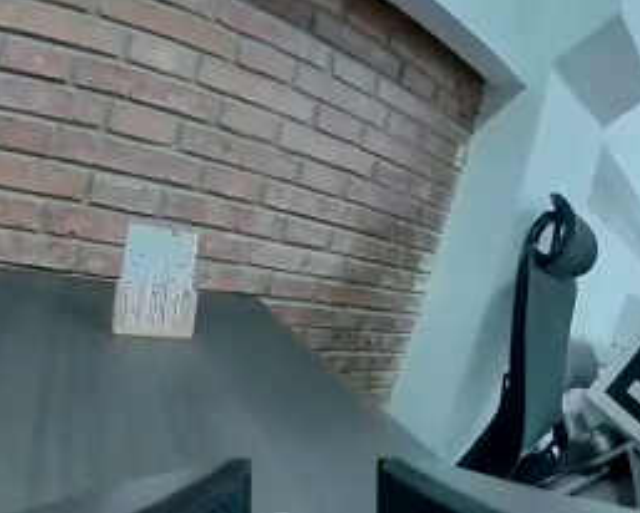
**Question:** how much deeper in the frame is pixel (277, 272) than pixel (26, 422)
a: 969mm b: 533mm
**Answer:** b

**Question:** Checking: how far is pixel (394, 292) from my camera right now?
a: 367mm b: 589mm c: 228mm d: 947mm
**Answer:** d

**Question:** Let me know the depth of pixel (397, 150).
a: 211mm b: 844mm c: 422mm
**Answer:** b

**Question:** Check whether the distance from the camera to pixel (110, 412) is below 100mm.
a: Yes b: No
**Answer:** b

**Question:** Q: distance between pixel (397, 150) and pixel (110, 412)?
a: 765mm b: 1478mm c: 5520mm d: 2857mm
**Answer:** a

